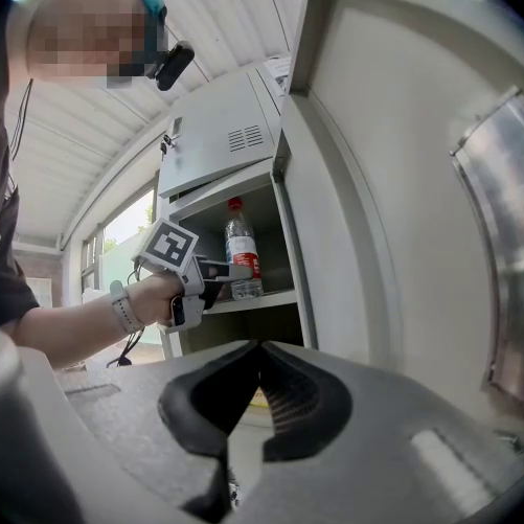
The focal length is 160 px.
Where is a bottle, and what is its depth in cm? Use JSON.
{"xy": [240, 244], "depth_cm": 31.2}
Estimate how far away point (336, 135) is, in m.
0.092
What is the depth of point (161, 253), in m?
0.193
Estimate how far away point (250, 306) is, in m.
0.294
